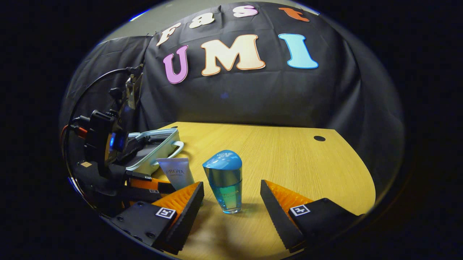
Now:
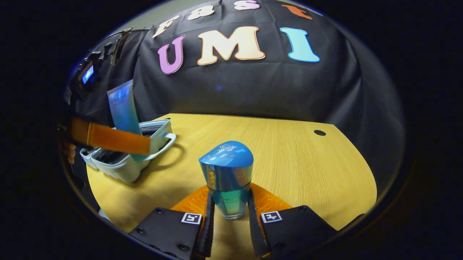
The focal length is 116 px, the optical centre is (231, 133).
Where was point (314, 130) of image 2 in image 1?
[314, 136]
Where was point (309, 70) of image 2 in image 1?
[308, 77]
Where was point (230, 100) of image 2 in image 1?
[233, 109]
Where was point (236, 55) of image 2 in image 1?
[237, 65]
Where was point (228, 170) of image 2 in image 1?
[223, 172]
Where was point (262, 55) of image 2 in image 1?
[263, 65]
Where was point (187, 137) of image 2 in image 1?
[194, 144]
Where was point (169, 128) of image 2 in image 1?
[177, 136]
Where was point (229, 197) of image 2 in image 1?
[225, 192]
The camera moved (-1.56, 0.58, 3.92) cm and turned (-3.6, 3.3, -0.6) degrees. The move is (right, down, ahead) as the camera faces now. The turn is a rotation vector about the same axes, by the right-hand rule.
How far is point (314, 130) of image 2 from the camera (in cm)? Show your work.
Same point in image 1: (314, 136)
Lens distortion: too large to triangulate
Depth by eye ≈ 45.6 cm
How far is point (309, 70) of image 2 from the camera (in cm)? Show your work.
Same point in image 1: (308, 77)
Lens distortion: too large to triangulate
Depth by eye ≈ 42.7 cm
